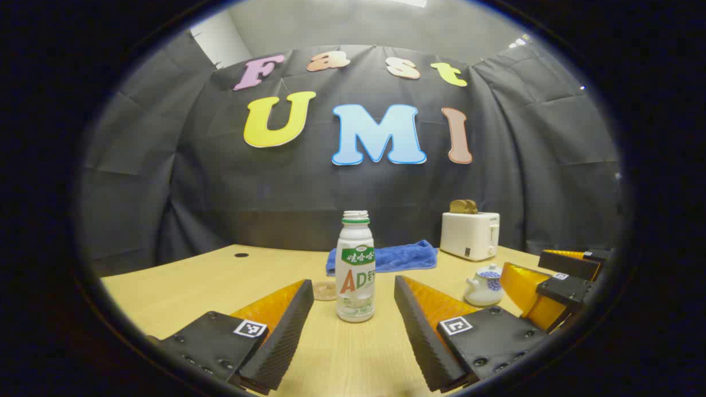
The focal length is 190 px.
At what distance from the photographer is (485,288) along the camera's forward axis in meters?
0.213

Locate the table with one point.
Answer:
(171, 283)

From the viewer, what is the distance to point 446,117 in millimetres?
703

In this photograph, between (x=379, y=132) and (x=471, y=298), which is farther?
(x=379, y=132)

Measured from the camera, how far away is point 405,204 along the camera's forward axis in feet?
2.235

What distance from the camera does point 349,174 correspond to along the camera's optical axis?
2.226 feet

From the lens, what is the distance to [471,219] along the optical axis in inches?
19.87

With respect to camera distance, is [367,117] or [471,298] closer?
[471,298]

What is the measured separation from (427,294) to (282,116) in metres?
0.833

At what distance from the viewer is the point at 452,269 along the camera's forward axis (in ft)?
1.375

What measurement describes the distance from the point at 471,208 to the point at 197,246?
126.9 cm

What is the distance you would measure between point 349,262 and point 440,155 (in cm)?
66.7

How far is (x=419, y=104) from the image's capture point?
2.292 feet

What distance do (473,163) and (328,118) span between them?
2.246ft

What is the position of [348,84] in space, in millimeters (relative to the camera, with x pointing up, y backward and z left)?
(605, -693, 18)

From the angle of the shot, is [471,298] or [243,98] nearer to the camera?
[471,298]

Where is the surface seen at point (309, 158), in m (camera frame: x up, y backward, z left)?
(0.179, -0.680, 0.168)

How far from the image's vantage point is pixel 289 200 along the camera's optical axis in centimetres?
68.3
